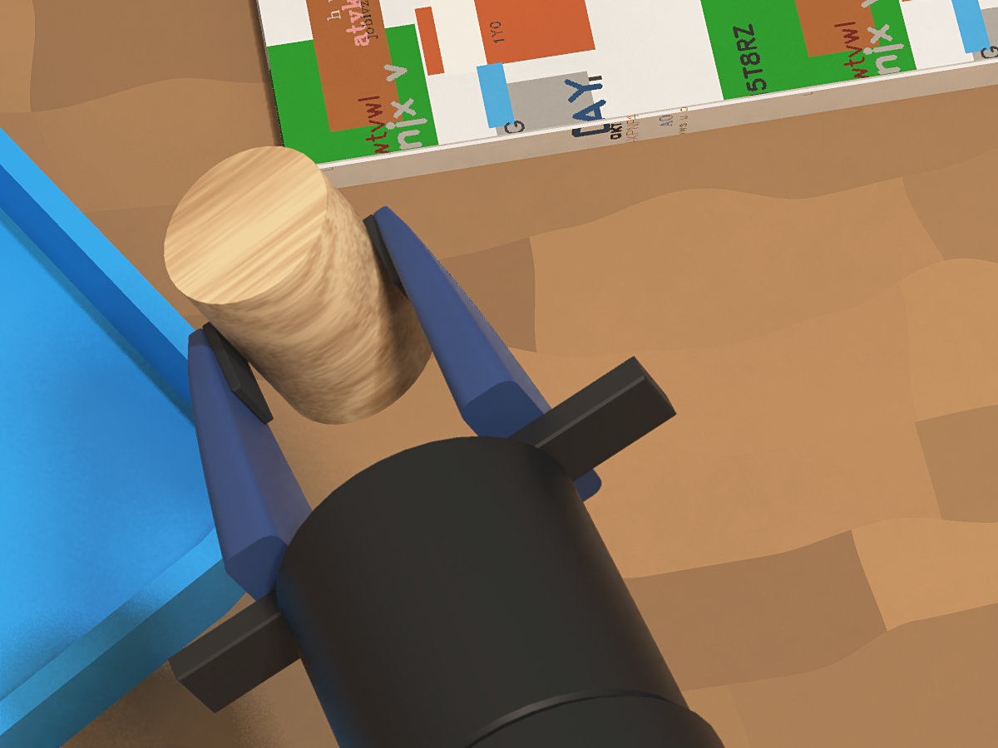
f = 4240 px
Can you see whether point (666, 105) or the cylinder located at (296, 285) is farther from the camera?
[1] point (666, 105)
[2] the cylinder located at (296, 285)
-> [1]
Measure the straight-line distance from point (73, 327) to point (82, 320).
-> 3 millimetres
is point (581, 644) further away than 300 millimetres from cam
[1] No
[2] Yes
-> [2]
